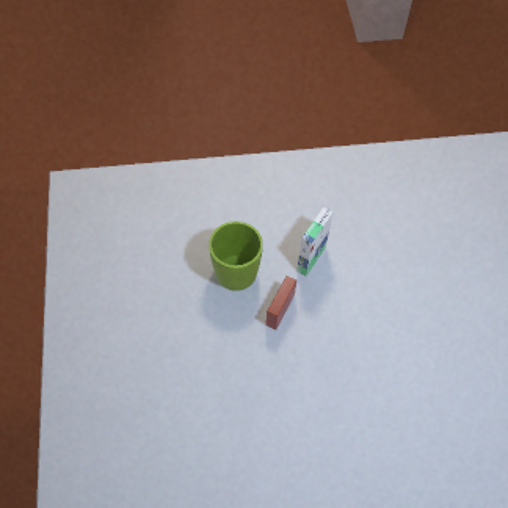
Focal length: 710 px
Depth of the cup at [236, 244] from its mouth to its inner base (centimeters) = 8 cm
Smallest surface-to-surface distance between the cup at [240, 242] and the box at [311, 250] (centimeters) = 5 cm
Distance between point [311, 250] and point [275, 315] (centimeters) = 10 cm
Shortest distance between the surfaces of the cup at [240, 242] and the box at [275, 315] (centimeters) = 4 cm
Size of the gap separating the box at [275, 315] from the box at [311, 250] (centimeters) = 3 cm
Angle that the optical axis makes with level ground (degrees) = 60 degrees
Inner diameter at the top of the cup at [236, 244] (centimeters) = 6 cm
